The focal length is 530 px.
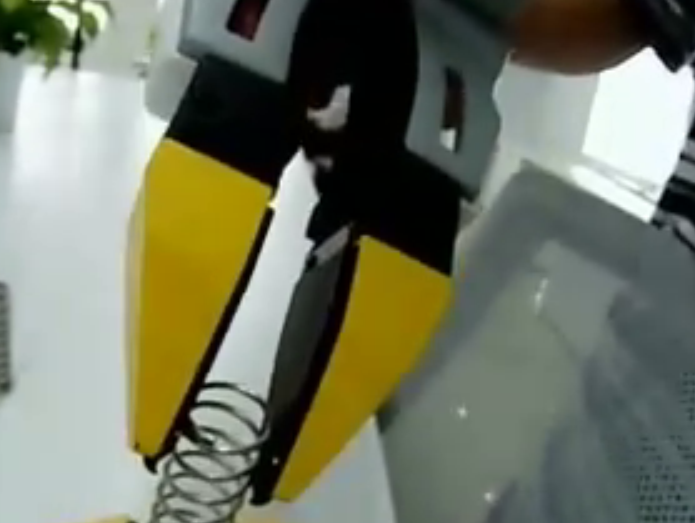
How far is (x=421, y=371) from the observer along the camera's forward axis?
336mm

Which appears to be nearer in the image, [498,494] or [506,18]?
[506,18]

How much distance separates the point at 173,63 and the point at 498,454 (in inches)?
10.02

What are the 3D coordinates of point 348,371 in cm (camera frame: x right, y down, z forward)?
(0.1, 1.7, 8.3)

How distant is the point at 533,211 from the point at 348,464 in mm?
181

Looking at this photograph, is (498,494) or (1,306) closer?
(1,306)

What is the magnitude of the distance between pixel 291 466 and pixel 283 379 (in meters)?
0.02

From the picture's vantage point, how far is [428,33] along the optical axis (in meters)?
0.12

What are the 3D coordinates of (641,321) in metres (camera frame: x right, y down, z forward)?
(0.151, 0.027, 0.237)

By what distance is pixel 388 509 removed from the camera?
0.23m

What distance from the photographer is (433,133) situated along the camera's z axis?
10.9cm

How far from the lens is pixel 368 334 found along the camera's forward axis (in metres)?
0.09

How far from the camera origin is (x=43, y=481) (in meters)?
0.17

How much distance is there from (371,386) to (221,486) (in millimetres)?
29

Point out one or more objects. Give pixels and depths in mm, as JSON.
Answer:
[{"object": "short coil spring", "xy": [206, 491], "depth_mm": 77}]

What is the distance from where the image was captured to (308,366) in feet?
0.27

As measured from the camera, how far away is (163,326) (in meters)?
0.07

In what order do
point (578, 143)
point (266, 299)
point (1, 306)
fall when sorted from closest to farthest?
point (1, 306) → point (266, 299) → point (578, 143)
